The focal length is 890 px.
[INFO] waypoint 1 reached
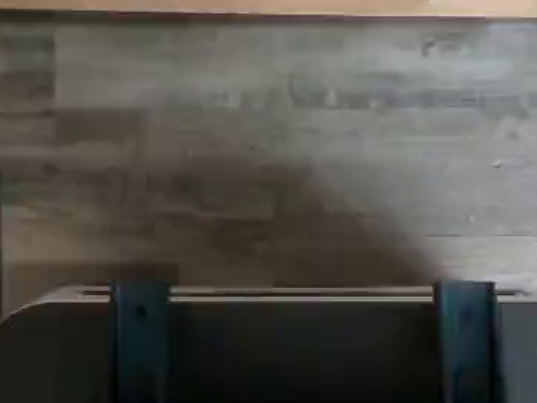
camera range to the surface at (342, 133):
100.1 centimetres.
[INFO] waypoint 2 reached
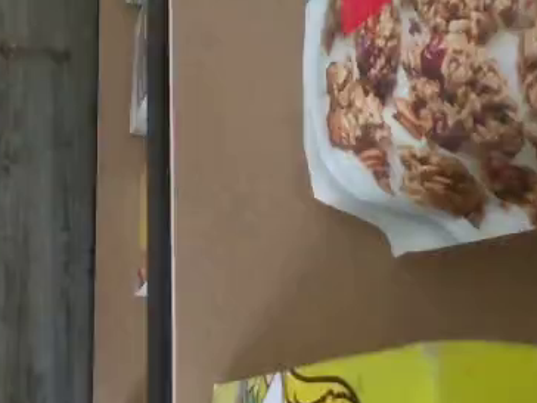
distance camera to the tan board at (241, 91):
30.4 centimetres.
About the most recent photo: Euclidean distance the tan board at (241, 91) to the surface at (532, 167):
11.7 centimetres.
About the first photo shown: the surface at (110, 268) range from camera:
100.5 centimetres.
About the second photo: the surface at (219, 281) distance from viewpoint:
28.6 centimetres.
